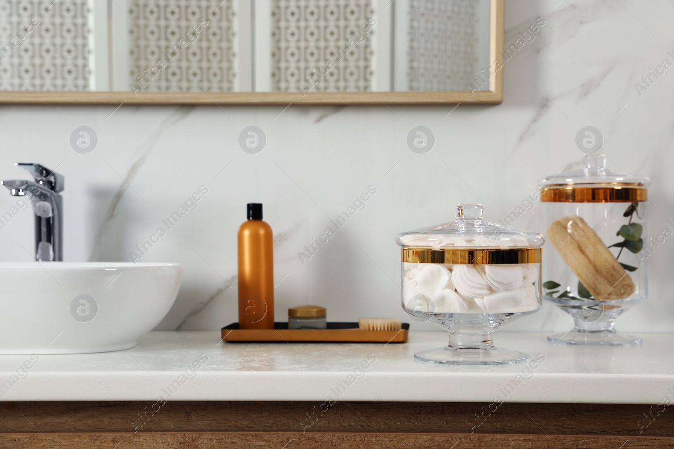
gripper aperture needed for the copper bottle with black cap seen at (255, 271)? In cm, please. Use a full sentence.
A gripper closing on the copper bottle with black cap seen at (255, 271) needs an opening of about 5.2 cm.
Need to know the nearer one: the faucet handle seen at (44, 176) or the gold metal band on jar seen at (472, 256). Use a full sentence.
Looking at the faucet handle seen at (44, 176) and the gold metal band on jar seen at (472, 256), the camera sits closer to the gold metal band on jar.
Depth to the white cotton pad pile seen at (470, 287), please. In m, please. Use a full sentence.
The depth of the white cotton pad pile seen at (470, 287) is 0.955 m.
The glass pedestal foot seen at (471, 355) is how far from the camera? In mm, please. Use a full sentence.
The estimated depth of the glass pedestal foot seen at (471, 355) from the camera is 987 mm.
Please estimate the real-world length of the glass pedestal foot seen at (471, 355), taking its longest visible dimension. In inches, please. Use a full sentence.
Based on the photo, the length of the glass pedestal foot seen at (471, 355) is estimated at 5.8 in.
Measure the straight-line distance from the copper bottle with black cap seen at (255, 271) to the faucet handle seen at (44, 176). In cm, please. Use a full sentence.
The estimated distance from the faucet handle seen at (44, 176) to the copper bottle with black cap seen at (255, 271) is 37.3 cm.
